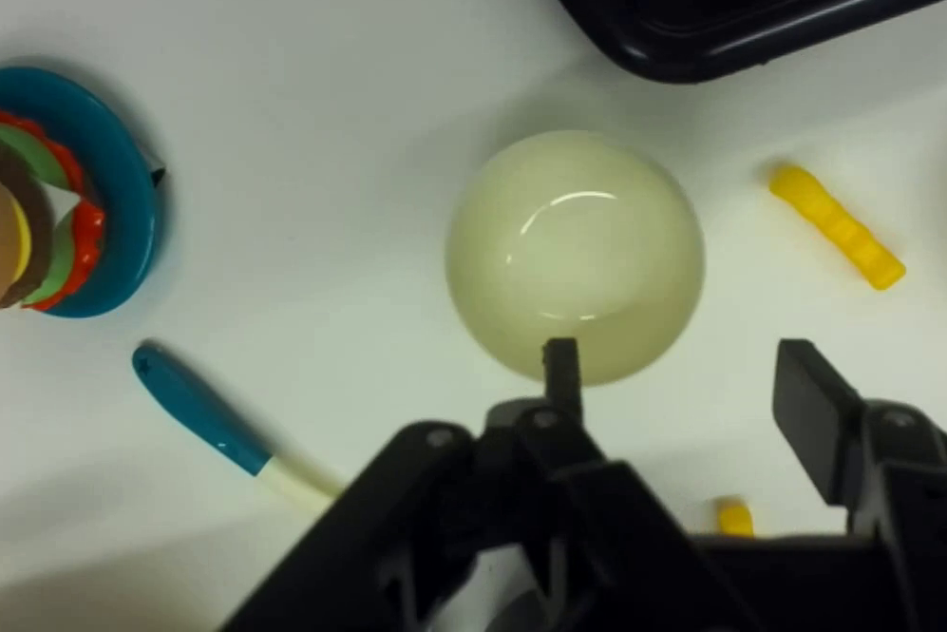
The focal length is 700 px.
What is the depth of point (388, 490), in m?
0.10
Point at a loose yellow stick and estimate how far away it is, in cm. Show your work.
Position in the image: (837, 227)
Opposite edges: (770, 162), (896, 281)
Size in the image = √((896 − 770)² + (281 − 162)²) = 173 px
Actual size ≈ 5.7 cm
Depth = focal length × actual size ÷ size in the image = 700 × 5.7 ÷ 173 = 23.1 cm
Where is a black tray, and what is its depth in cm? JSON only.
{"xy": [742, 24], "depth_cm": 20.2}
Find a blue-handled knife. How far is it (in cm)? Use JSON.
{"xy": [199, 408], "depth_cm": 29.3}
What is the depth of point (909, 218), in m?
0.24
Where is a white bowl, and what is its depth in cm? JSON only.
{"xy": [576, 246], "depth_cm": 22.8}
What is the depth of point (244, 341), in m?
0.29
